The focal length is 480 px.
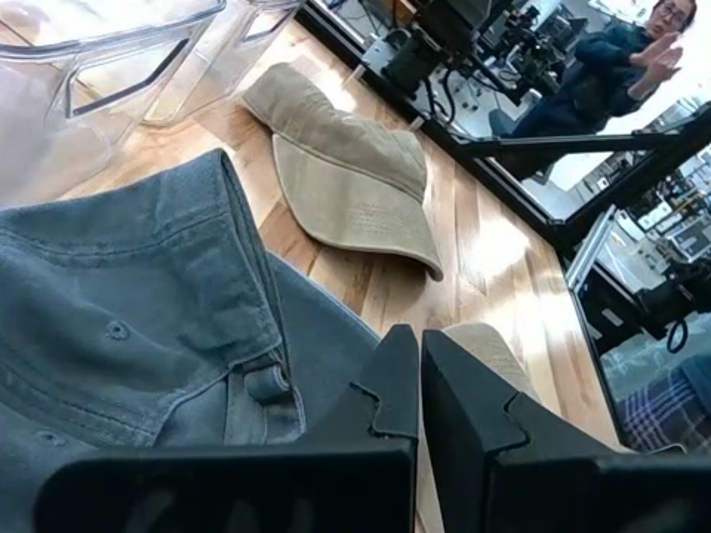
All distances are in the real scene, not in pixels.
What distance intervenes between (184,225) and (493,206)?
1.875 ft

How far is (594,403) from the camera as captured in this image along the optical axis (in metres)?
0.47

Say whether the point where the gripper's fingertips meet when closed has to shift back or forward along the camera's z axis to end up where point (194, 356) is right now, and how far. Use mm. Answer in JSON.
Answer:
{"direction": "forward", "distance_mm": 91}

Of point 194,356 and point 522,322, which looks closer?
point 194,356

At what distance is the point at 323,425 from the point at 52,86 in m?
0.17

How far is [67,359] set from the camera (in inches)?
6.75

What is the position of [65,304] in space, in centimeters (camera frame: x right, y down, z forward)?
(-10.0, 1.3, 17.3)

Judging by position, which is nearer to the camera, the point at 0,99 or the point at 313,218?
the point at 0,99

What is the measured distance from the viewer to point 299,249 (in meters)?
0.32

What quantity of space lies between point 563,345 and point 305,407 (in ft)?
1.28

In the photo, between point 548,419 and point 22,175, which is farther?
point 22,175

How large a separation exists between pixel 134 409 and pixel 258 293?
61mm

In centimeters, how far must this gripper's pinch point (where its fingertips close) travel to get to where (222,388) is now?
12.1

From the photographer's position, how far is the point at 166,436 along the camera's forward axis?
0.18 meters

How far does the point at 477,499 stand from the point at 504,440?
0.01 meters

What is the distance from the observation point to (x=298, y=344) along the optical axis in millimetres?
229

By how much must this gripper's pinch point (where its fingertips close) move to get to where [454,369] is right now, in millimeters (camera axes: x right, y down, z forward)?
(-1, -2, -26)

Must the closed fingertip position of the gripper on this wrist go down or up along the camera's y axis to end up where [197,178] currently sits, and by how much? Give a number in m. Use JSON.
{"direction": "up", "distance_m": 0.057}

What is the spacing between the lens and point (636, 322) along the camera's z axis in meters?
0.76

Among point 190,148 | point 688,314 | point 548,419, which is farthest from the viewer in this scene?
point 688,314

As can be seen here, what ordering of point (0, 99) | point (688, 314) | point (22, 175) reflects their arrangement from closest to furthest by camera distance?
1. point (0, 99)
2. point (22, 175)
3. point (688, 314)

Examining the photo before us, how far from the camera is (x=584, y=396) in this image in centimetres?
46.7

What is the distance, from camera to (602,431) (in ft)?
1.45

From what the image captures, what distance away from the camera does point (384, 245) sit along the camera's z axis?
36.8 cm

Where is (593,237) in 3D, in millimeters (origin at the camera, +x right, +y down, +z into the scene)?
(375, -46, 730)

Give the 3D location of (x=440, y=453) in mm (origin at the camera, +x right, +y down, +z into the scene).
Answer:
(15, 33, 83)

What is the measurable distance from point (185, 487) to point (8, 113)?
18.4 cm
